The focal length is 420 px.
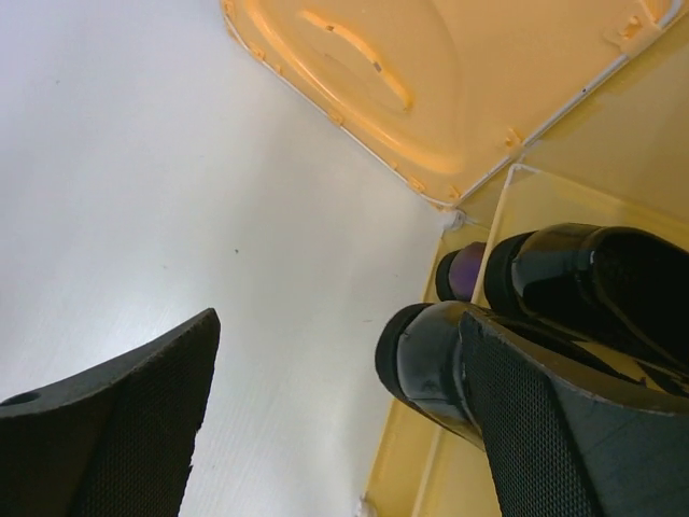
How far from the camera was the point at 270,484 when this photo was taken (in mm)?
430

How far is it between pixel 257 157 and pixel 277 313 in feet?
0.61

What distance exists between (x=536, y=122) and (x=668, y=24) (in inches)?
3.97

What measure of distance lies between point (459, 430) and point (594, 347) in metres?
0.12

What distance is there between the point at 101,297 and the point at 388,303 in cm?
31.2

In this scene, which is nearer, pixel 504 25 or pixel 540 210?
pixel 504 25

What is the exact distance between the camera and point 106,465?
0.255 ft

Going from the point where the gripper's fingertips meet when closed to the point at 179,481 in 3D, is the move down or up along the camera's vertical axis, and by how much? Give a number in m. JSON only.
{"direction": "down", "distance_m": 0.039}

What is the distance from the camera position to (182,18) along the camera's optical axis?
0.53 m

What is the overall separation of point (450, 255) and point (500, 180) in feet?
0.37

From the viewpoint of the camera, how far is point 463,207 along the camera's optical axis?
1.549 feet

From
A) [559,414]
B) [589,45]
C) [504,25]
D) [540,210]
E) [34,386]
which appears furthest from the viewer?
[34,386]

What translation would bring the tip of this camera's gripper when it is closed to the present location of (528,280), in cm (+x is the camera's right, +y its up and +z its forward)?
(12.6, 0.7, 13.0)

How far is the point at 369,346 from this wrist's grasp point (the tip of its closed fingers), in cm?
33.0

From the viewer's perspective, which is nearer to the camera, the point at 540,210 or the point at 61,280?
the point at 540,210

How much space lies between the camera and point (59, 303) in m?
0.44

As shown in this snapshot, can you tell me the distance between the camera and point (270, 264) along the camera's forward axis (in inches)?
18.67

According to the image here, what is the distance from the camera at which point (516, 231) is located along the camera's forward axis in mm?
340

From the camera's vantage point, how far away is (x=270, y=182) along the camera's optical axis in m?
0.49

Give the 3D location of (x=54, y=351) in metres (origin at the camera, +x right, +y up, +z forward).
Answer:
(-0.299, -0.095, 0.431)

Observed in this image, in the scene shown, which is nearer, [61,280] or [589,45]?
[589,45]

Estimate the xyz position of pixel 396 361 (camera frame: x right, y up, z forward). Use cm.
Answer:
(3.5, -6.5, 26.8)

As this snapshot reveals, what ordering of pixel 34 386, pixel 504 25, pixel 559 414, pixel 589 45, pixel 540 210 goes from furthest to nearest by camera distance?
1. pixel 34 386
2. pixel 540 210
3. pixel 504 25
4. pixel 589 45
5. pixel 559 414

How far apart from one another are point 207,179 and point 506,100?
0.33 meters

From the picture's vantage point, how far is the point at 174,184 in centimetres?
48.0

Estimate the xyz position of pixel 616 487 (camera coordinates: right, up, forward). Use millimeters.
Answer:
(43, -36, 65)

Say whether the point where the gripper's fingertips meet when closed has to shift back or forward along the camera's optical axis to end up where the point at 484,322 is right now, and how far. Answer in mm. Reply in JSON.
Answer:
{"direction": "back", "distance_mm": 25}
